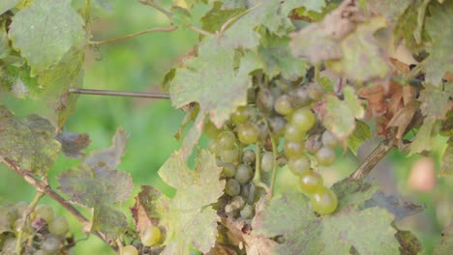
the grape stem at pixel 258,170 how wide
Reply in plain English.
I'd say 4 millimeters.
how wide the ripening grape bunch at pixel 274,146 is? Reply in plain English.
89 millimeters wide.
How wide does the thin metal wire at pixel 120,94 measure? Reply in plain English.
Maybe 3 millimeters.
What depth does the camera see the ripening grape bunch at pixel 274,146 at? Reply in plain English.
It's about 715 millimeters away.
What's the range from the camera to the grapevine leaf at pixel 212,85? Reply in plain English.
684 millimeters, roughly.
